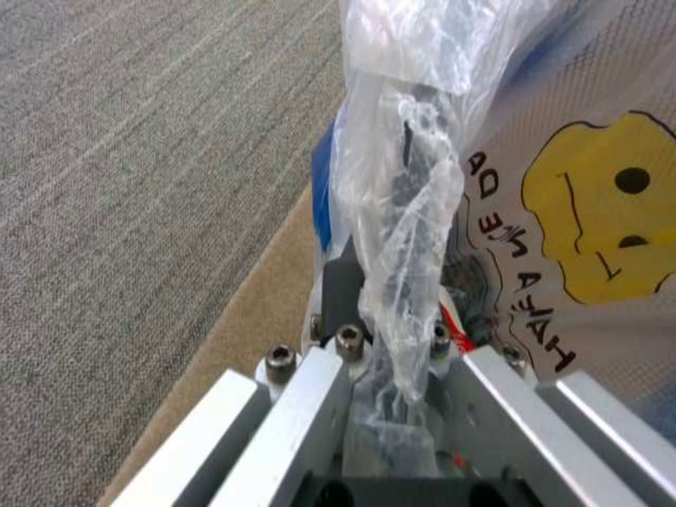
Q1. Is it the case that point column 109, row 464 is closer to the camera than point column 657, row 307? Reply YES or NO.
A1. NO

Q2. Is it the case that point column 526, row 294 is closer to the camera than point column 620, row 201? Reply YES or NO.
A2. NO

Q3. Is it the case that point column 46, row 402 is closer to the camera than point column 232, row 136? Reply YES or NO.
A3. YES

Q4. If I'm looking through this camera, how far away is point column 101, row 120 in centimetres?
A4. It's roughly 50.1 cm from the lens.

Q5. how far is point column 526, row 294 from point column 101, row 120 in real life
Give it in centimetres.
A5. Estimated: 57.6 cm.

